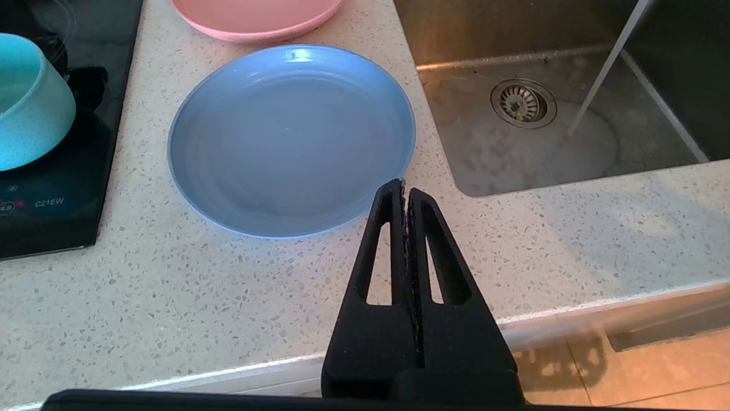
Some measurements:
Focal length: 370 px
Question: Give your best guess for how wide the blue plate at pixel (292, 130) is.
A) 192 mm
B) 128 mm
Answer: A

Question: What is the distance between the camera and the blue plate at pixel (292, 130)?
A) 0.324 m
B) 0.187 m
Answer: A

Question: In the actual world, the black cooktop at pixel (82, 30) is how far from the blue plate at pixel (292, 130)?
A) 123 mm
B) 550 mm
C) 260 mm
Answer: C

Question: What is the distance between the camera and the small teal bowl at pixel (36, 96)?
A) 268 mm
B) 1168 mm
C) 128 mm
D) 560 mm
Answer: A

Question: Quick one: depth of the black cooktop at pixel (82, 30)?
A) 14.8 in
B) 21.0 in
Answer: A

